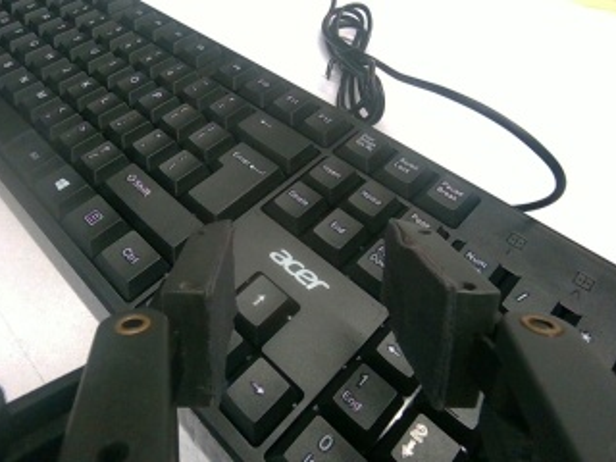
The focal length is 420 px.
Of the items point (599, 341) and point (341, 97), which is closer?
point (599, 341)

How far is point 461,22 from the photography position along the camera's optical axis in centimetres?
28.9

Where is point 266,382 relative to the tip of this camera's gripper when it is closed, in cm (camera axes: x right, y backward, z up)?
(-1.1, -0.3, -3.6)

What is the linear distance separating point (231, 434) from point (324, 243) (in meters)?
0.07

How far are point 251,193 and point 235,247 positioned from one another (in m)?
0.02

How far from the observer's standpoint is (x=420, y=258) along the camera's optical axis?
0.08 metres

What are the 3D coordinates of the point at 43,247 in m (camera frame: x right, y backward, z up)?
(-0.106, -0.159, -0.007)

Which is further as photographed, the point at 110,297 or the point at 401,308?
the point at 110,297

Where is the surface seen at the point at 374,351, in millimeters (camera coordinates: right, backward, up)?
(19, -123, -35)

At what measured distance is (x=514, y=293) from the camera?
0.13m

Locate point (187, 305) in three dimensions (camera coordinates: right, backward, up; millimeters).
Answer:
(-20, -70, -13)

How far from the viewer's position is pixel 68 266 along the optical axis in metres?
0.15

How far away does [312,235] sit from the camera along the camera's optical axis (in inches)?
5.75

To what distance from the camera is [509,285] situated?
138 millimetres

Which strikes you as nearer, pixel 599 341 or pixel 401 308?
pixel 401 308

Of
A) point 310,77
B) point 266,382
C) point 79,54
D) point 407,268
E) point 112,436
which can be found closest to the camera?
point 112,436

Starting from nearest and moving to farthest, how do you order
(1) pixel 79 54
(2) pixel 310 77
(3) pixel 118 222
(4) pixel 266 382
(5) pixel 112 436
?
(5) pixel 112 436 < (4) pixel 266 382 < (3) pixel 118 222 < (1) pixel 79 54 < (2) pixel 310 77

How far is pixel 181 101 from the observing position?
192 millimetres

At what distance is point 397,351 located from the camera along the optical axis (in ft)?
0.40

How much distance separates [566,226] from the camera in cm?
18.1

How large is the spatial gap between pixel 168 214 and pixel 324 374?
0.254 ft

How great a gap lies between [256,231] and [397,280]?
0.225 ft

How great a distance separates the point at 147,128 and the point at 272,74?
67mm

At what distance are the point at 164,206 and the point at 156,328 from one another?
9.4 centimetres

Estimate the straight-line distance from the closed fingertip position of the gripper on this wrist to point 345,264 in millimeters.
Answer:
34

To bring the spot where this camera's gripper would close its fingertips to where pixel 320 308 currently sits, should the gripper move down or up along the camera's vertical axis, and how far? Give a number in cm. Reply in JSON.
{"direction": "down", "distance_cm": 1.8}

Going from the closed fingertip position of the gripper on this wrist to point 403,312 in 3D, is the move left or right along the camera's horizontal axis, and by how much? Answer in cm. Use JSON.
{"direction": "right", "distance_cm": 2.1}
